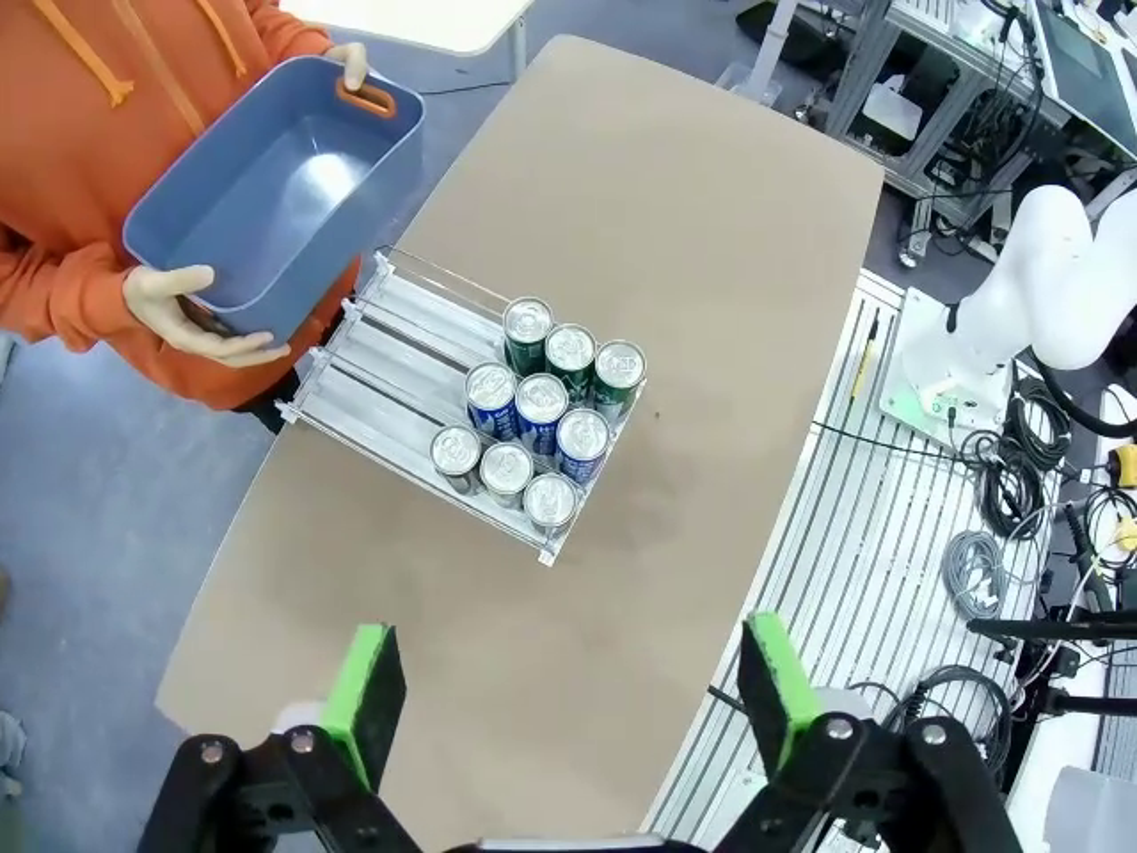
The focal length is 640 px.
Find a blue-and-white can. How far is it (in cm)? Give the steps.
Position in the image: (542, 398)
Edges: (517, 414), (562, 414)
Apparent size = 562 − 517 = 45 px
True size ≈ 4.3 cm
Distance from the camera = focal length × true size ÷ apparent size = 640 × 4.3 ÷ 45 = 61.2 cm
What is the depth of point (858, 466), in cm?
90.0
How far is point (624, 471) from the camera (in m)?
0.749
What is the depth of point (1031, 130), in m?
1.387
